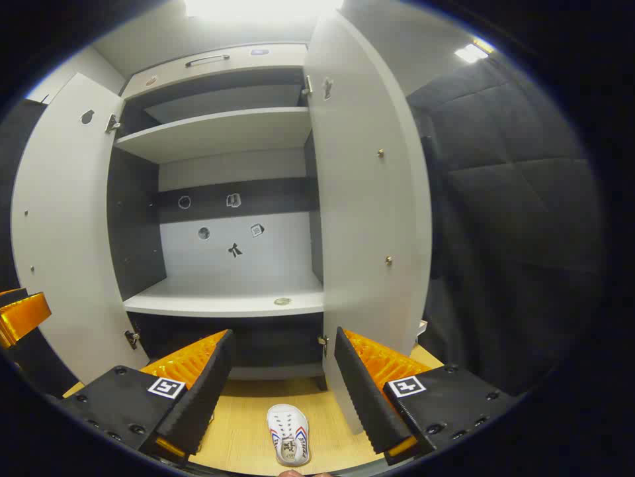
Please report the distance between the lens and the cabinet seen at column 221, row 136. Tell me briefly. 17 in, roughly.
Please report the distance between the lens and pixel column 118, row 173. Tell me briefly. 12 in, roughly.
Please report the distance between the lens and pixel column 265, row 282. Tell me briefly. 21 in, roughly.
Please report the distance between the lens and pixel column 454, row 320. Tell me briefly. 30 in, roughly.
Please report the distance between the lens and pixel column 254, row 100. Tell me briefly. 19 in, roughly.
